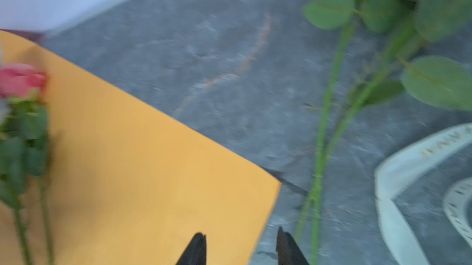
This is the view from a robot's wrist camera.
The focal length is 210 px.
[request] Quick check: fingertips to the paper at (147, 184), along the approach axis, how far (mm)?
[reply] Estimated 160 mm.
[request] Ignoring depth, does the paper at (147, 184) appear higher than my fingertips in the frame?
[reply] Yes.
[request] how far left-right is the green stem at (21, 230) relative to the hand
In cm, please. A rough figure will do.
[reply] From here, 34 cm to the left.
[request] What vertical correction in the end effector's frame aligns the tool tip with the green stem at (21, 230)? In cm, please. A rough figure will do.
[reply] Go 21 cm down.
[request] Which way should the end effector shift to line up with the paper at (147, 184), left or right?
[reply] Should be left.
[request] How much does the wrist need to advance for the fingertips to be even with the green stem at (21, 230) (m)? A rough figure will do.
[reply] 0.17 m more.
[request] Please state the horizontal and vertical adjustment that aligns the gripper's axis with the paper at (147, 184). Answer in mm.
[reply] Move the gripper 120 mm to the left and 109 mm down.
